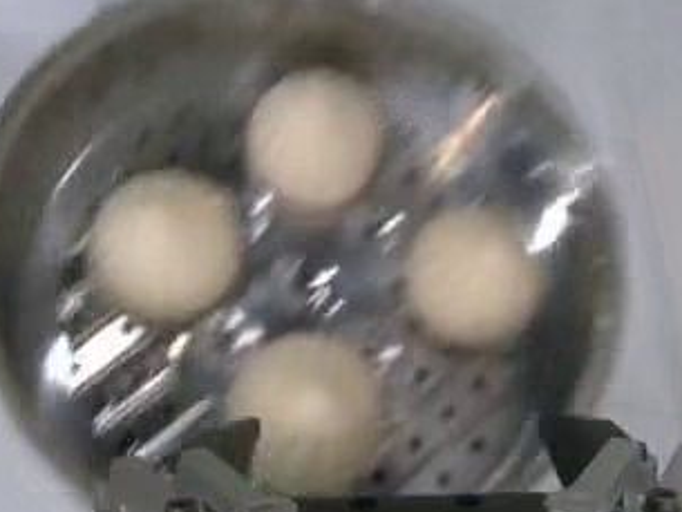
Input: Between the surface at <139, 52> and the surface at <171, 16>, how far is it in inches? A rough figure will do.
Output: 1
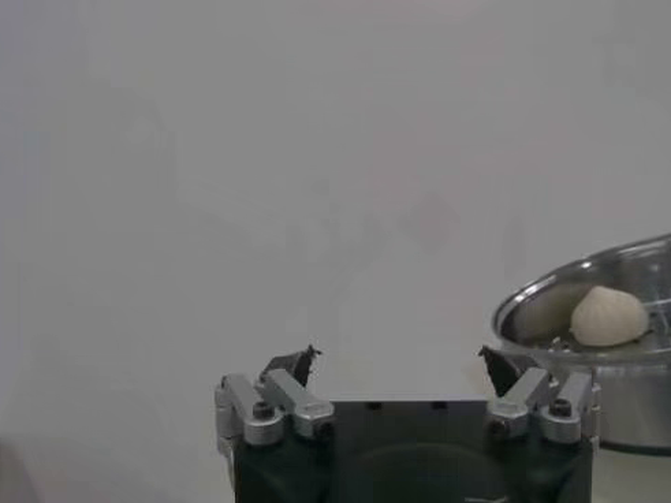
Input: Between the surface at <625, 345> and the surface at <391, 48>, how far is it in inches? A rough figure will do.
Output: 19
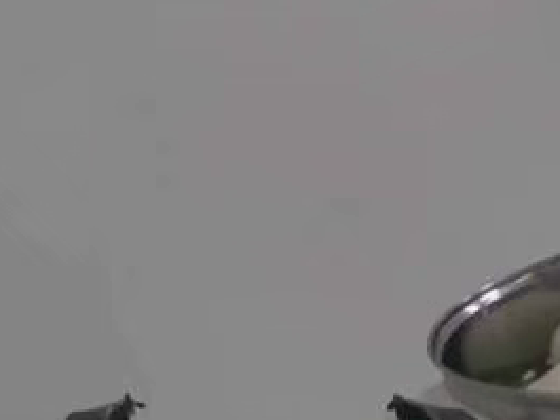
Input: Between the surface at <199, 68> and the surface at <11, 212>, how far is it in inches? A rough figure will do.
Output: 8
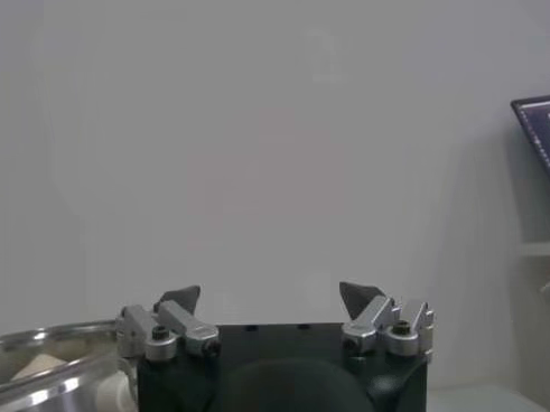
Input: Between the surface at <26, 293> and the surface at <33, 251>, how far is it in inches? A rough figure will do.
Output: 3
